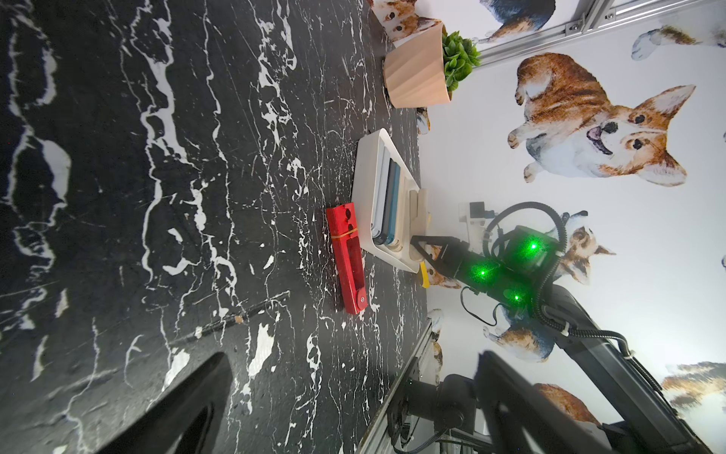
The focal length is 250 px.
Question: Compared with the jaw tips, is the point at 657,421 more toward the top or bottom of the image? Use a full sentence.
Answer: The point at 657,421 is nearer the bottom of the image than the jaw tips.

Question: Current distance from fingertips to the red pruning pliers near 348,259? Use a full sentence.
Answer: The fingertips are 243 millimetres from the red pruning pliers near 348,259.

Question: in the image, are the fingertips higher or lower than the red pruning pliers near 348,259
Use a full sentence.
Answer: The fingertips are lower in the image.

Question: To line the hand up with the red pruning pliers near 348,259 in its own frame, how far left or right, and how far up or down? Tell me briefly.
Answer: It's 8 millimetres to the left and 107 millimetres down.

